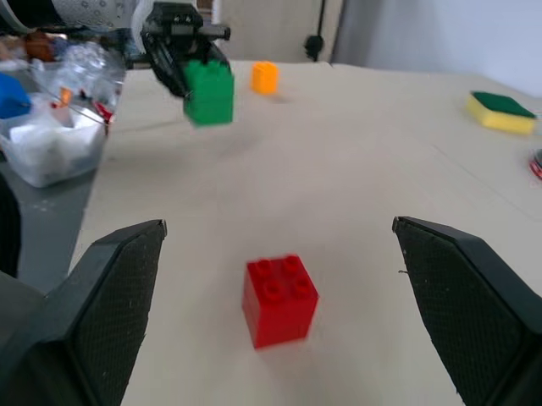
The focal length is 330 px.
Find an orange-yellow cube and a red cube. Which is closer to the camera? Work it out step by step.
Orange-yellow cube: pixel (264, 71), depth ≈ 51.5 cm
Red cube: pixel (279, 292), depth ≈ 17.1 cm
Compare the depths: 17.1 < 51.5
Closer: red cube
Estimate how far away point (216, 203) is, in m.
0.289
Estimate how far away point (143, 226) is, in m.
0.091
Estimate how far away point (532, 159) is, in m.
0.425
